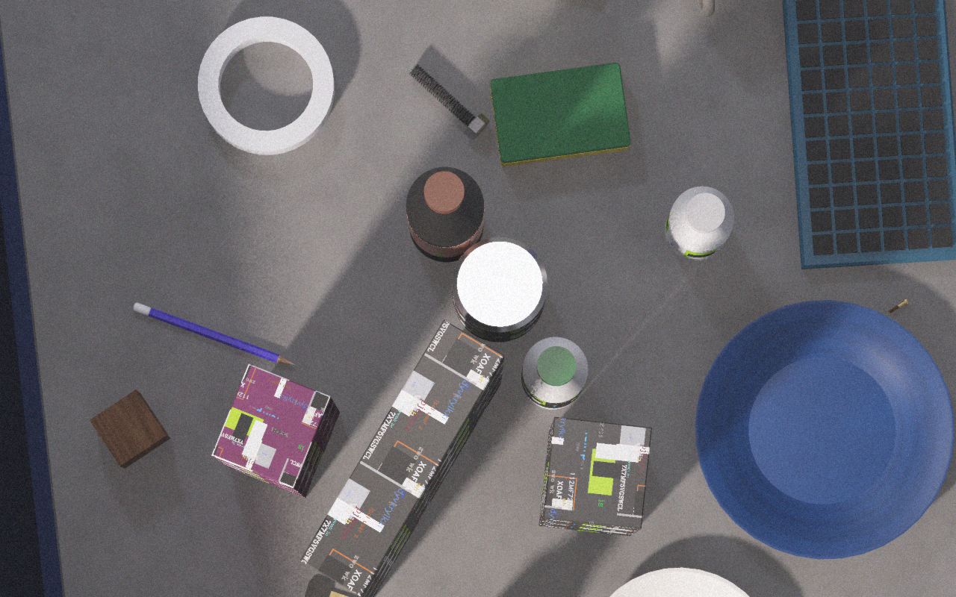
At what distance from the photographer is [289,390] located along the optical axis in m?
2.79

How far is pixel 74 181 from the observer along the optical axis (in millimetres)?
3009

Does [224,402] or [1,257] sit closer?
[224,402]

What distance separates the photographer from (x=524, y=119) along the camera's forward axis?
2985mm

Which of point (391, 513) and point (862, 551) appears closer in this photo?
point (391, 513)

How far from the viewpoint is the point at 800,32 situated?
3.00 m

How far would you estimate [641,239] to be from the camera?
9.859 feet

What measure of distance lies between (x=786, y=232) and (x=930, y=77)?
16.9cm

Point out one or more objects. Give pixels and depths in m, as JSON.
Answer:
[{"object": "block", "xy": [129, 429], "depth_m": 2.947}, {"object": "pencil", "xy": [210, 333], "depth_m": 2.991}]

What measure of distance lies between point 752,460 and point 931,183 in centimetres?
26.4

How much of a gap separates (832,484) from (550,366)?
0.28m

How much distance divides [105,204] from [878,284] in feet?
2.05

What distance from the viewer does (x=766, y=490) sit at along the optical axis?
9.778 feet

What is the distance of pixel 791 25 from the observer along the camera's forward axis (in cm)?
300.7

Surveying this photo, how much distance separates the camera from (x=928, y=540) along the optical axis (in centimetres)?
298.4

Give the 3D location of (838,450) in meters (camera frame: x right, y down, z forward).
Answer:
(0.288, 0.121, 2.986)

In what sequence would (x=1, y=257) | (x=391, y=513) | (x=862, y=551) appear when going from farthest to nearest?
(x=1, y=257), (x=862, y=551), (x=391, y=513)

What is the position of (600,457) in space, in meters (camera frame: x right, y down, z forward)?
(0.091, 0.119, 2.786)
